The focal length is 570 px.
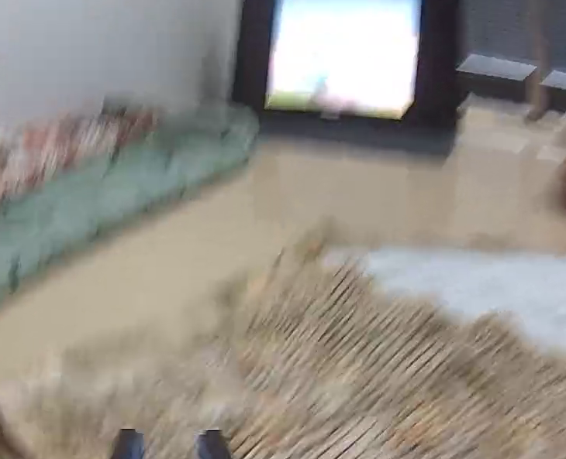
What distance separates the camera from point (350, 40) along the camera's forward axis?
66.9cm

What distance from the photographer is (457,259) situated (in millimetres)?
352

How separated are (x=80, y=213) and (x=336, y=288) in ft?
0.677

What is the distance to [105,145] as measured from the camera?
51.0 centimetres

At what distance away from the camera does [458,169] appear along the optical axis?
1.724ft

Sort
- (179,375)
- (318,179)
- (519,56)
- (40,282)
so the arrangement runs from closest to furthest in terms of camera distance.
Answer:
(179,375), (40,282), (318,179), (519,56)

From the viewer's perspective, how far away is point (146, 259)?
0.353 metres

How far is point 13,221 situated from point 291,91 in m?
0.401

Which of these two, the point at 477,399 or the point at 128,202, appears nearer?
the point at 477,399

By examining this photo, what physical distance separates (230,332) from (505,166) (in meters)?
0.384

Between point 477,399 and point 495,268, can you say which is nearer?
point 477,399

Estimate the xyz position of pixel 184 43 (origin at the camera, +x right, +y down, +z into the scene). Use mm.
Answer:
(-118, -241, 709)

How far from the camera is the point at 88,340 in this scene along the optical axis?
26.3 cm

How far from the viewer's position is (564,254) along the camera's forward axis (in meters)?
0.366

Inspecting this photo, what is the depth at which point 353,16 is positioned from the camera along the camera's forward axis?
0.665 m

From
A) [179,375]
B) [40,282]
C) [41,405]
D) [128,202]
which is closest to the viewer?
[41,405]

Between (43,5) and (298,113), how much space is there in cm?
32.2

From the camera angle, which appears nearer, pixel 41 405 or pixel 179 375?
pixel 41 405

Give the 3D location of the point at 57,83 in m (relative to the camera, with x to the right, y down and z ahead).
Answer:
(-0.232, -0.161, 0.568)

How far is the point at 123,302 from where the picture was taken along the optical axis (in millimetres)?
307

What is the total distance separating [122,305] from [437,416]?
17.5 centimetres

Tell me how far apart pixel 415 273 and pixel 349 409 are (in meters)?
0.126

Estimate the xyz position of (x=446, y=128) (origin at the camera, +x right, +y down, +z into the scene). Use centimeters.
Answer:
(18.8, -11.6, 63.5)
